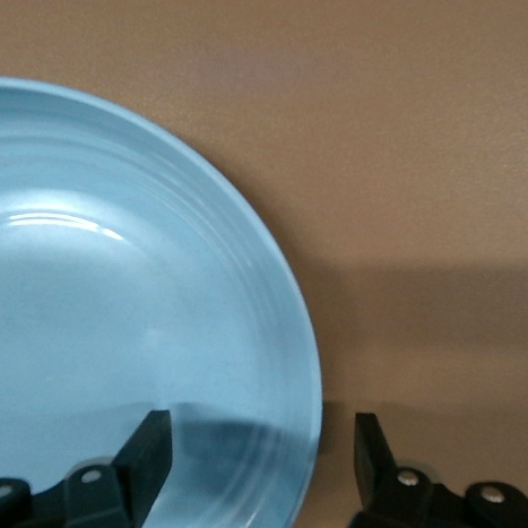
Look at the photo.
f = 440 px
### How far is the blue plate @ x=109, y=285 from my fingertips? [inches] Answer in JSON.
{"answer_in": 3.1}

